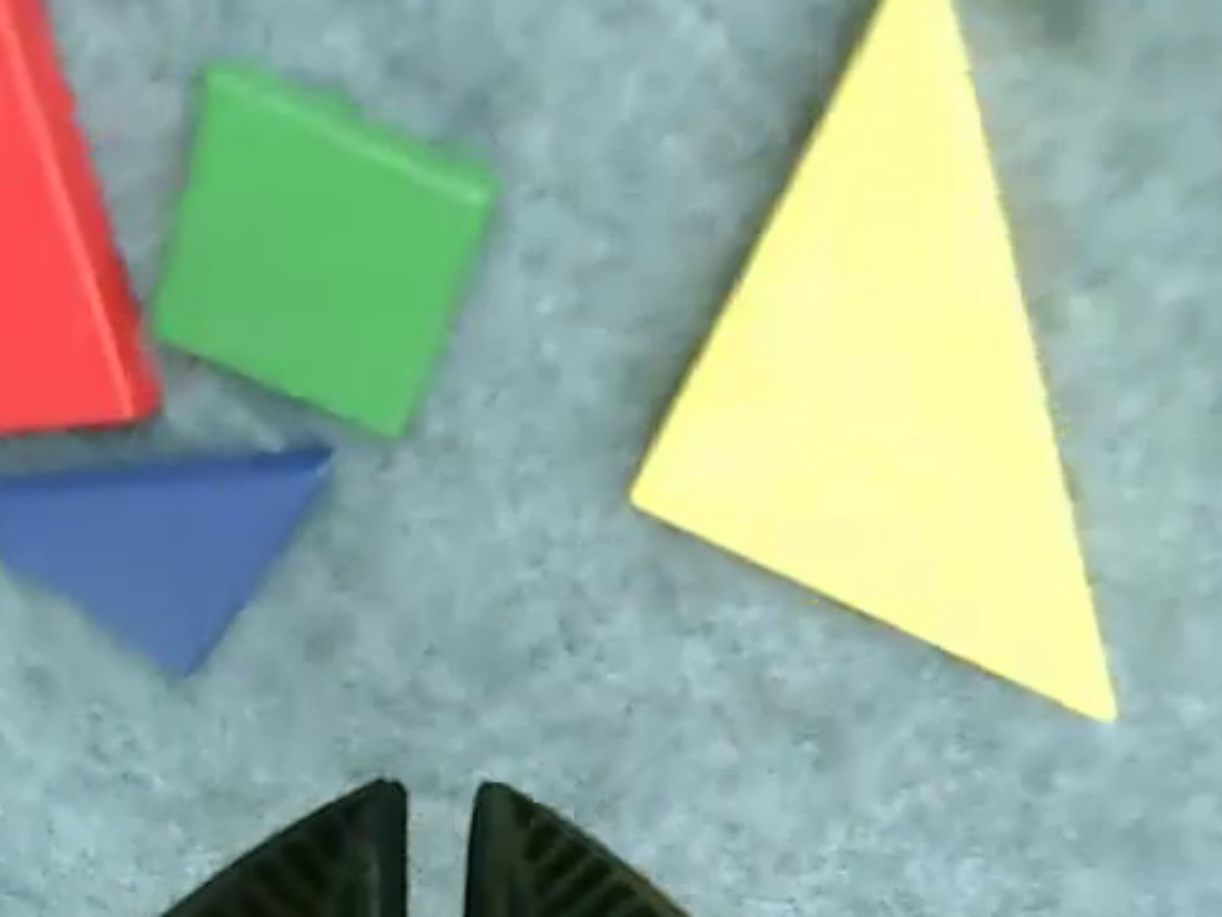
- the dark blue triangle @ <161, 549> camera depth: 16.7 cm.
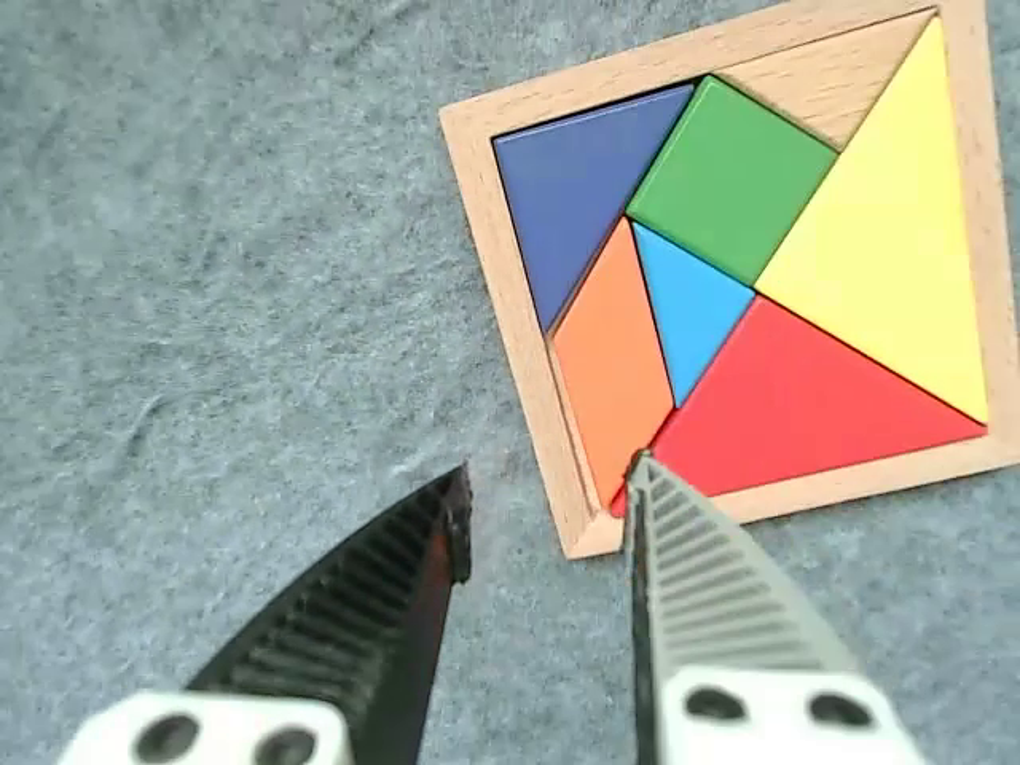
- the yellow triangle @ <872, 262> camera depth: 17.0 cm.
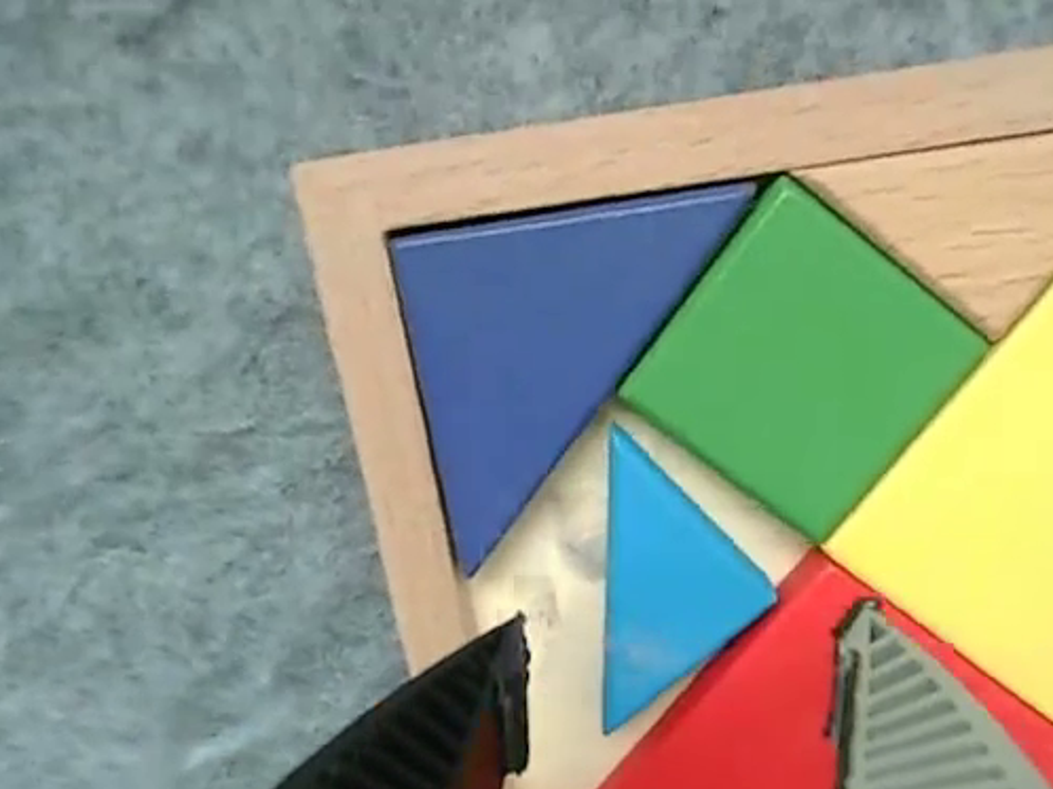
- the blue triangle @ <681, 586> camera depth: 13.9 cm.
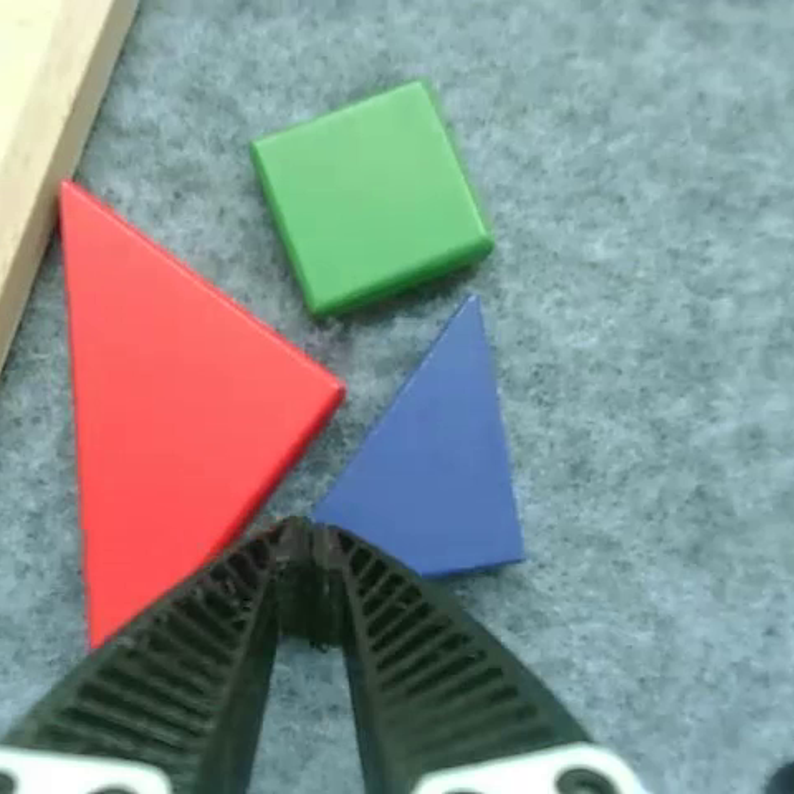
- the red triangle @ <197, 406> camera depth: 13.0 cm.
